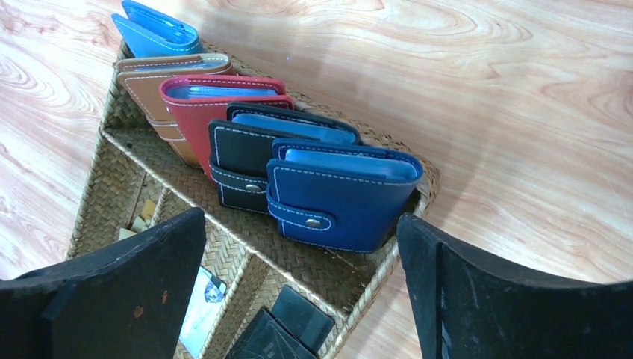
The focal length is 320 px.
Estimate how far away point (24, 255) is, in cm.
47.3
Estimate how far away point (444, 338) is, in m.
0.096
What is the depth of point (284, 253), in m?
0.219
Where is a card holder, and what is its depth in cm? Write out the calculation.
Location: (341, 186)
Endpoints: (268, 187), (405, 204)
Span in pixels = √((405 − 268)² + (204 − 187)²) = 138 px
Actual span ≈ 7.6 cm
Distance = focal length × actual span ÷ span in pixels = 320 × 7.6 ÷ 138 = 17.6 cm
